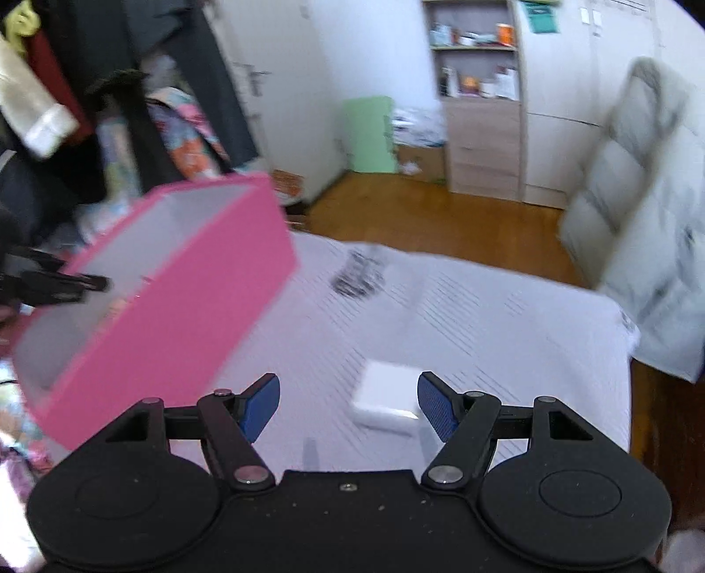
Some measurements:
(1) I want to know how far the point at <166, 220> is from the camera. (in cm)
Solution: 38.6 cm
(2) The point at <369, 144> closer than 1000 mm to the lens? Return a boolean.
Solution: false
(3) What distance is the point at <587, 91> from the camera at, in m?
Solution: 1.023 m
